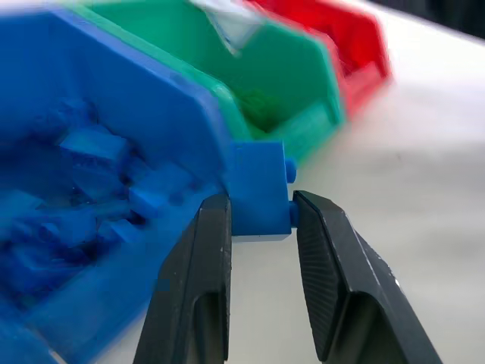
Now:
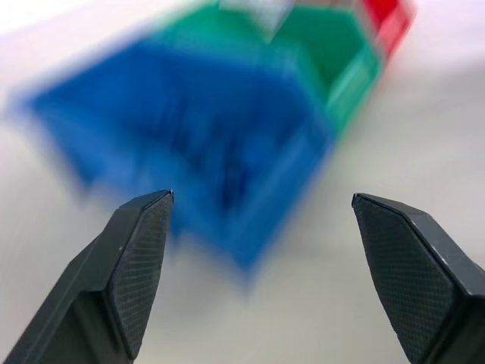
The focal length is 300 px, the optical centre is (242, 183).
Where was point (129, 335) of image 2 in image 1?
on the gripper
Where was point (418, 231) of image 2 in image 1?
on the gripper
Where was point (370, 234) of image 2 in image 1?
on the gripper
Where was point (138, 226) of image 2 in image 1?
on the gripper
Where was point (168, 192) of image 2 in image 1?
on the gripper
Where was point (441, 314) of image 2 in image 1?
on the gripper
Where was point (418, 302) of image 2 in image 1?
on the gripper
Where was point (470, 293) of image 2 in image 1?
on the gripper
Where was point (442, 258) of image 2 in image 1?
on the gripper
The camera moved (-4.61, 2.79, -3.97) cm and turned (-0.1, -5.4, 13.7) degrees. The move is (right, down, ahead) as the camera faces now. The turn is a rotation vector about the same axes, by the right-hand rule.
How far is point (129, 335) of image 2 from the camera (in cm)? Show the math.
In image 1: it moves with the camera, so can't triangulate
Depth by eye ≈ 6.5 cm
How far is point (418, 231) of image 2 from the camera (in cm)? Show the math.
In image 1: it moves with the camera, so can't triangulate
Depth by eye ≈ 6.9 cm
